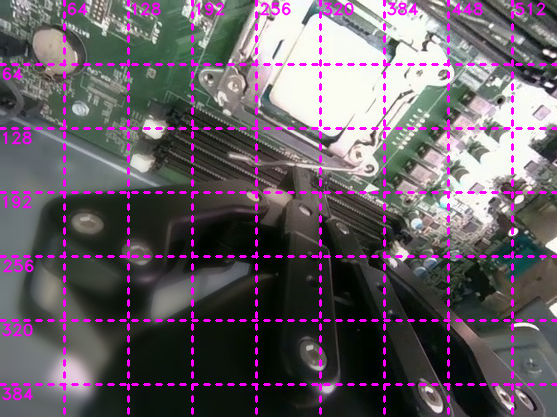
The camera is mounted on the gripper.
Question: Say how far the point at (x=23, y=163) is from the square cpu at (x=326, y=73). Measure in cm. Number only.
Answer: 14.7

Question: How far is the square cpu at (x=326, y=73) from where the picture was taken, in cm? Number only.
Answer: 15.3

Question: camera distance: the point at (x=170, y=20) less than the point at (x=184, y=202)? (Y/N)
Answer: N

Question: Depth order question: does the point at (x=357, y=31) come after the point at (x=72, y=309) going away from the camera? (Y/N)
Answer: Y

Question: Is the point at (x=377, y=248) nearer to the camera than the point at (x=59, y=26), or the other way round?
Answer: point at (x=59, y=26)

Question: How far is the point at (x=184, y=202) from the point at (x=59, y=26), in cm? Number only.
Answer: 12.6

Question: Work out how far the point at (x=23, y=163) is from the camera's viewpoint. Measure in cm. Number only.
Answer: 16.1

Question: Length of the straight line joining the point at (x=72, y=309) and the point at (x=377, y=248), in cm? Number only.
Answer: 17.3

